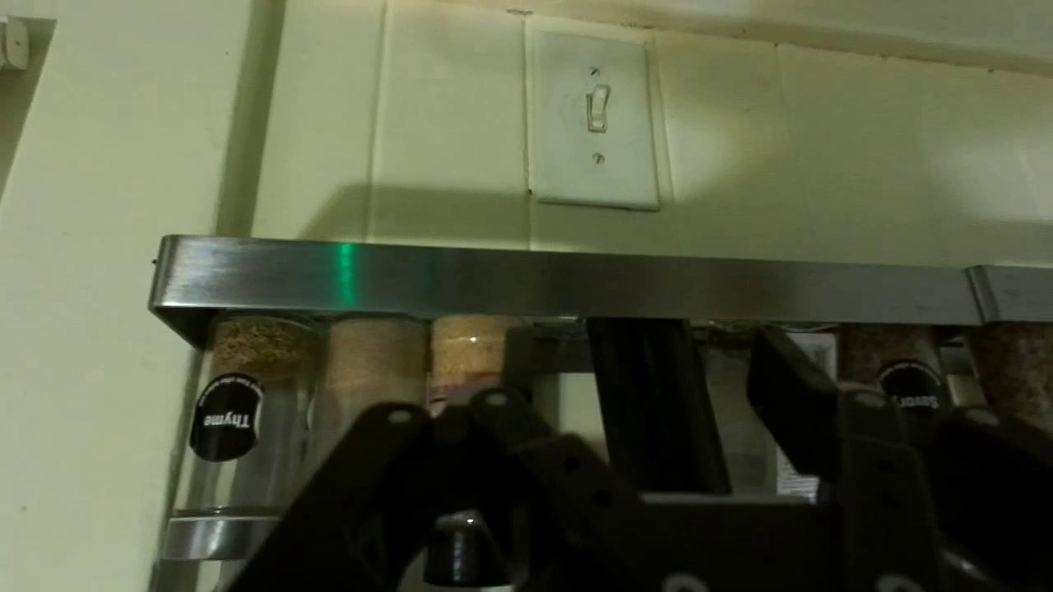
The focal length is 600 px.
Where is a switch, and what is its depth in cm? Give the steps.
Position in the image: (590, 95)
Edges: (529, 120), (651, 120)
Size in pixels = 651 − 529 = 122 px
Real size ≈ 7.2 cm
Depth = focal length × real size ÷ size in pixels = 600 × 7.2 ÷ 122 = 35.4 cm
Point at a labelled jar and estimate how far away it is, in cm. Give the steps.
Position in the image: (378, 344)
Edges: (319, 390), (424, 395)
Size in pixels = √((424 − 319)² + (395 − 390)²) = 105 px
Real size ≈ 4.0 cm
Depth = focal length × real size ÷ size in pixels = 600 × 4.0 ÷ 105 = 22.9 cm
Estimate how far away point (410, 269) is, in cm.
20.3
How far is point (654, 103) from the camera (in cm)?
36.0
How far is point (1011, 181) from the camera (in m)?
0.393
